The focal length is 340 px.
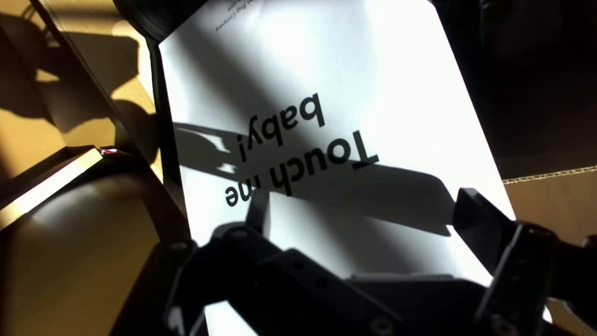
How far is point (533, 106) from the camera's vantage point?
0.782ft

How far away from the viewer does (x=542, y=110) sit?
0.231 m

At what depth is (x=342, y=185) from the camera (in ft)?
0.680

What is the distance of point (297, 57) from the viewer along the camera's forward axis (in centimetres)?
23.2

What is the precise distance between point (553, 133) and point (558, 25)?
10.3 cm

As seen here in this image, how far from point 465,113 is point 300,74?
0.350 feet

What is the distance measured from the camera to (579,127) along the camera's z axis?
0.204 meters

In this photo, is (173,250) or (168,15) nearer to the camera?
(173,250)

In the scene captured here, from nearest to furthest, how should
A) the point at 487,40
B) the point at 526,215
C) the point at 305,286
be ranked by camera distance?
the point at 305,286 → the point at 526,215 → the point at 487,40

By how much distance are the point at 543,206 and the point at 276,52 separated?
0.721 feet

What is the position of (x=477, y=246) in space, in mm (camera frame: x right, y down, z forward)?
(73, 32, 142)

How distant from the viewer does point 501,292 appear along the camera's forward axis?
82mm

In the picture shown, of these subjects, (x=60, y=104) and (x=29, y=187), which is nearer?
(x=29, y=187)

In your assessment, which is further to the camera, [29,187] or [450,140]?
[29,187]

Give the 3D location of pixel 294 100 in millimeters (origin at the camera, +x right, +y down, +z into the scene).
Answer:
(-4, -46, 230)

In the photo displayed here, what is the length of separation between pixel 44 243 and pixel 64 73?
0.366m

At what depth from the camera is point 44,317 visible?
38.5 centimetres

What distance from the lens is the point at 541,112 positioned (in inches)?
9.09

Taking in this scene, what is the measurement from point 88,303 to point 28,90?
0.613 m

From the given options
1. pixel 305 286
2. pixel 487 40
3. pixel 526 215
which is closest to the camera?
pixel 305 286

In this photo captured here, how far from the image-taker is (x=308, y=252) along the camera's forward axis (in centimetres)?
22.0

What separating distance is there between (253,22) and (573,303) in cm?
24.9

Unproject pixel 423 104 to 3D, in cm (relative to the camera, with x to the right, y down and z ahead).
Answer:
(6.6, -3.5, 18.4)
